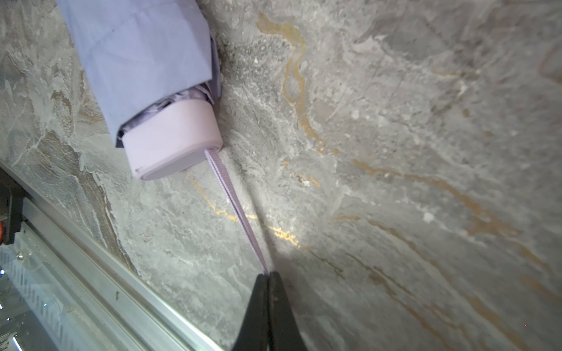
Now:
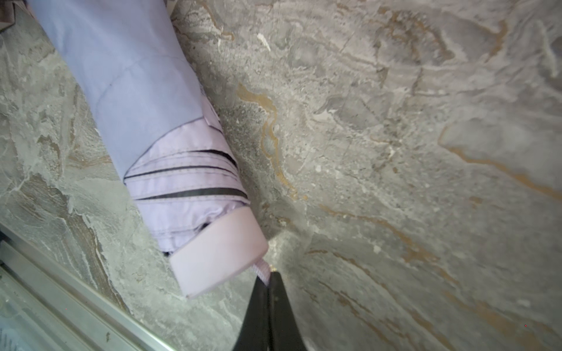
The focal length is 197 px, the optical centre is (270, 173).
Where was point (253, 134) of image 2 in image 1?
[275, 75]
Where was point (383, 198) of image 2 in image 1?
[444, 151]
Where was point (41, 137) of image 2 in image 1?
[54, 92]
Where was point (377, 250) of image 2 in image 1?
[428, 219]
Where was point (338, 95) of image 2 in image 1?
[390, 15]
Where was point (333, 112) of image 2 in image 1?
[381, 39]
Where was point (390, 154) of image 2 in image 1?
[460, 92]
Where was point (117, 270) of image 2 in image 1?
[125, 230]
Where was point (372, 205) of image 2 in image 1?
[427, 160]
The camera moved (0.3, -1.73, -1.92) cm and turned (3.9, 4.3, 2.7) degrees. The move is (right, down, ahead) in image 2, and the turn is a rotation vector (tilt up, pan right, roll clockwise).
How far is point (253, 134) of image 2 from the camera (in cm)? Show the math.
Same point in image 1: (275, 75)
Lens distortion: small, but non-square pixels can throw off triangulation
Depth by eye ≈ 12.4 cm
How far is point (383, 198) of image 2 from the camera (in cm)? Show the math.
Same point in image 1: (444, 151)
Lens distortion: small
With the camera's turn undone = (444, 151) rotated by (-3.9, -4.3, -2.7) degrees = (417, 158)
Shift in y = 158 - 198 = -40 px
Pixels from centre = 158 - 173 = -15 px
Depth = (focal length * move down - pixels from centre * move ahead) / shift = (197 * (-1.73) - (-15) * (-1.92)) / (-40) = (-340.81 - 28.8) / (-40) = -369.61 / (-40) = 9.2 cm
